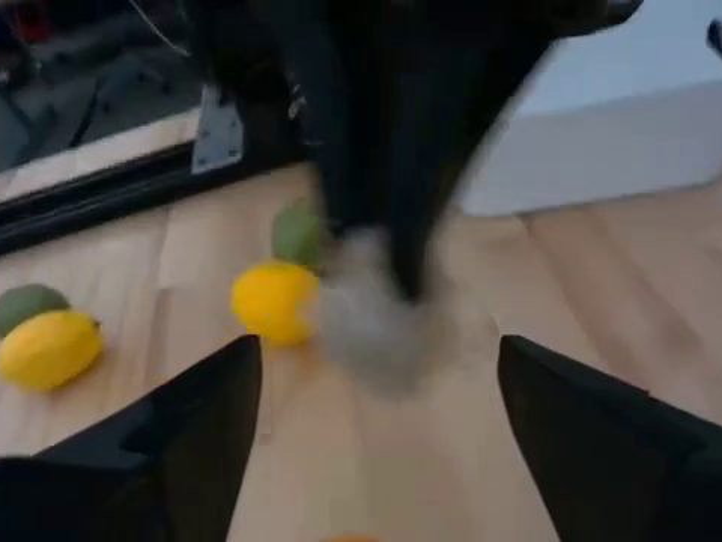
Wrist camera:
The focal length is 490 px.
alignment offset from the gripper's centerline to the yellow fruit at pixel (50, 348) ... Left 20.5 centimeters; down 9.8 centimeters
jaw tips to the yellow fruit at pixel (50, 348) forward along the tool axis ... 18.5 centimeters
